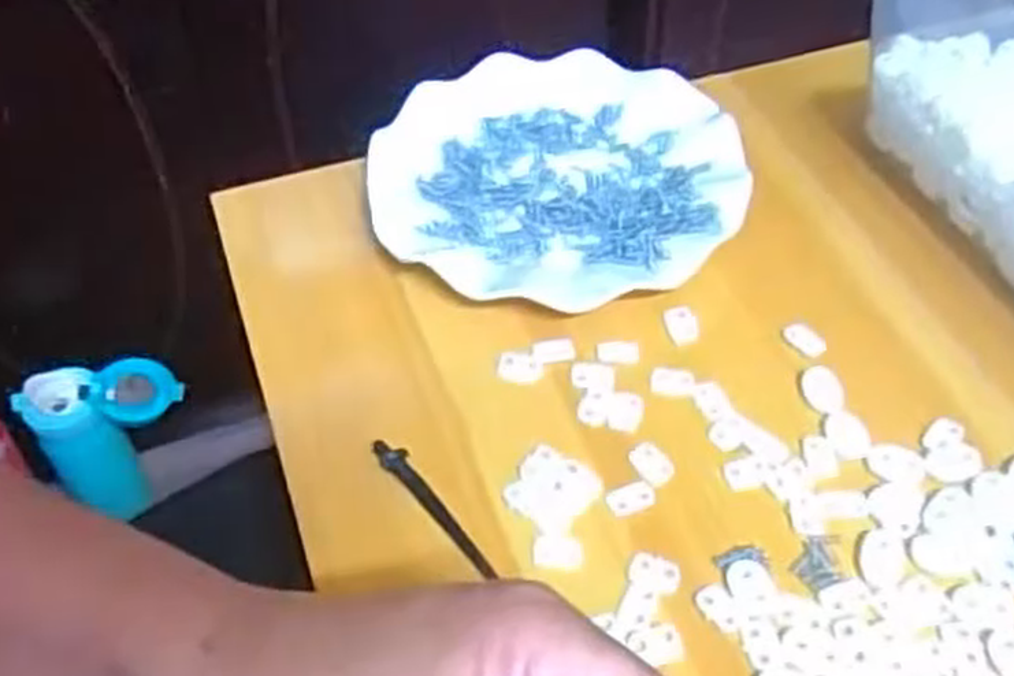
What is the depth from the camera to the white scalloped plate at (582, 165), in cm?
54.6
